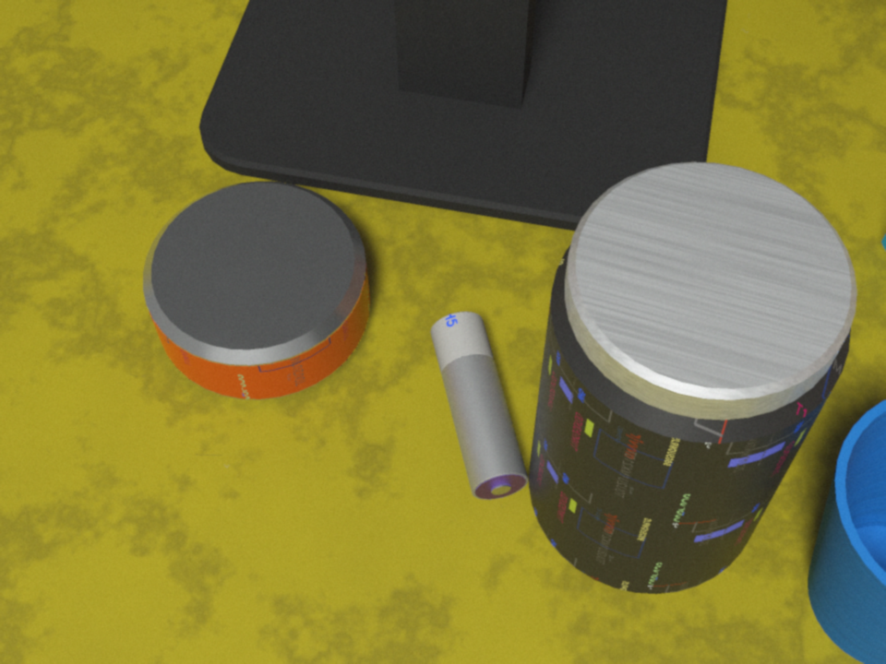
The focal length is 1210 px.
Input: In this picture, how far from the camera is the jar at (683, 370)? A rough figure will do. Don't use digits.
Output: thirty-one centimetres
Input: Camera-wise, the point at (481, 103) or the can at (257, 290), which is closer?
Output: the can at (257, 290)
Input: Quick sanity check: the point at (155, 254) more than 20 centimetres out from the camera? Answer yes or no.
Output: yes
Input: How far do you reckon the can at (257, 290) is from the jar at (683, 370)? A rough figure will do. Don't use digits.
Output: twenty centimetres
Input: What is the true 3D distance from the point at (155, 254) to the battery at (478, 407)? A rough figure will do. Don't use digits.
Output: fourteen centimetres
